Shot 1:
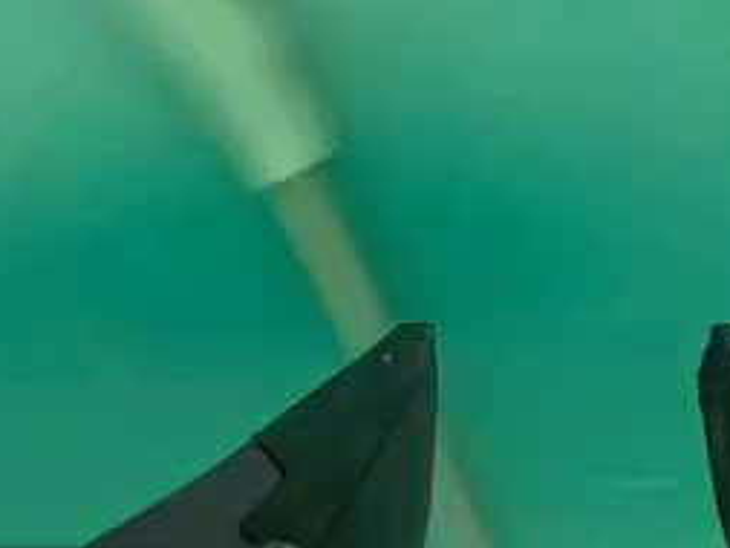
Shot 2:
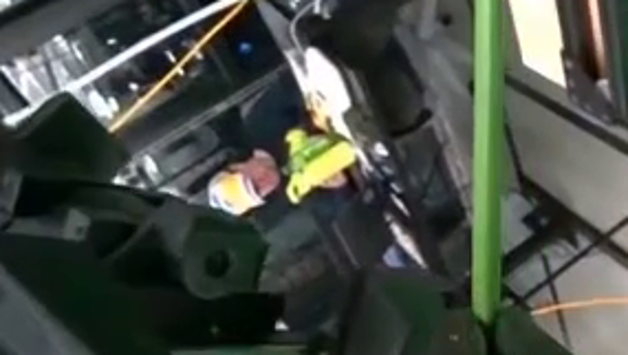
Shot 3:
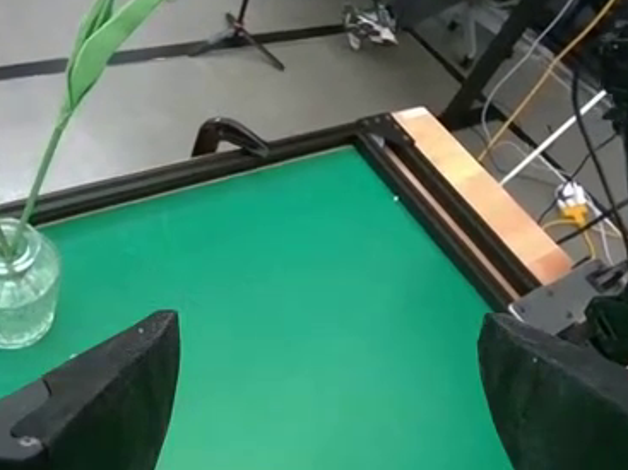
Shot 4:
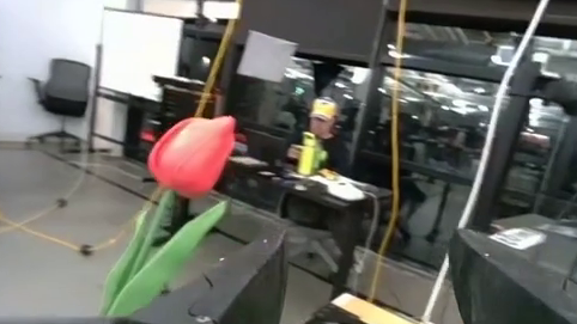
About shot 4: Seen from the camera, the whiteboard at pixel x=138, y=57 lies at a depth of one hundred fifty-one inches.
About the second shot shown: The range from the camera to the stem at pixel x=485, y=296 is four inches.
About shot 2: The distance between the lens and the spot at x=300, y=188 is ninety-three inches.
